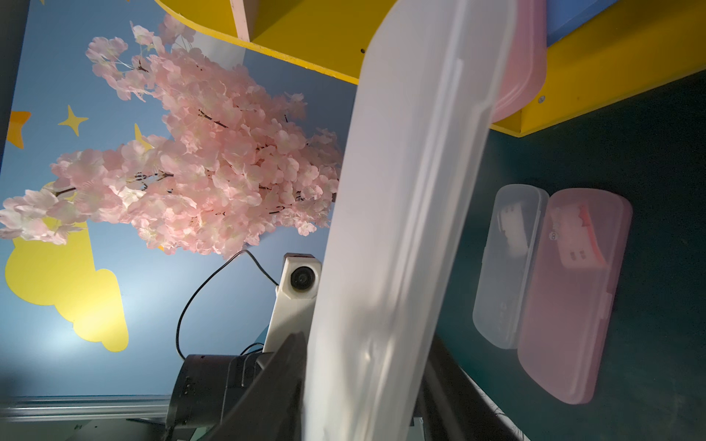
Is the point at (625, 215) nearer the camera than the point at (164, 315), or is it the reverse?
point at (625, 215)

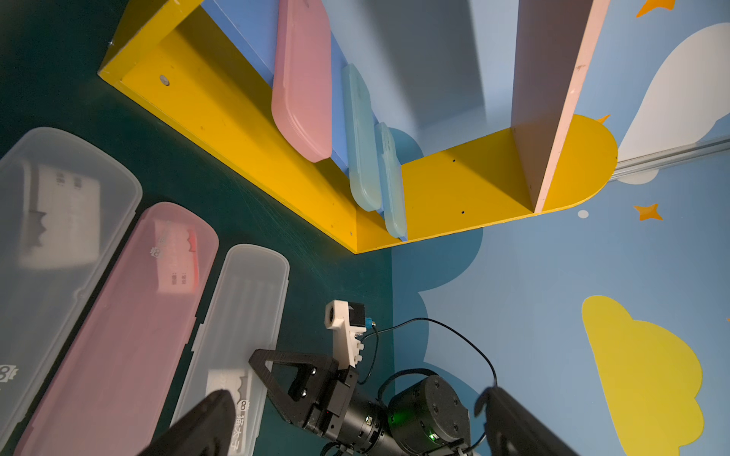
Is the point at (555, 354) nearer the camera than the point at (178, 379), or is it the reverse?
point at (178, 379)

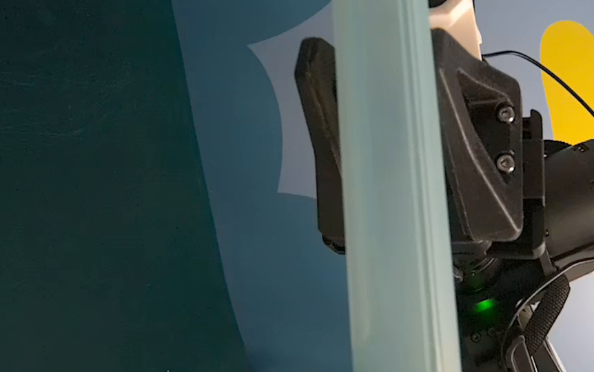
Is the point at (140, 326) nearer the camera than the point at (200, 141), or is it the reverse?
point at (140, 326)

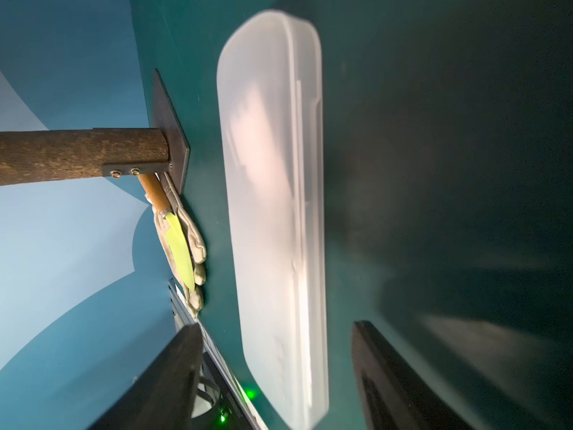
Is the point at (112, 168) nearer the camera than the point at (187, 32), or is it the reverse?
point at (187, 32)

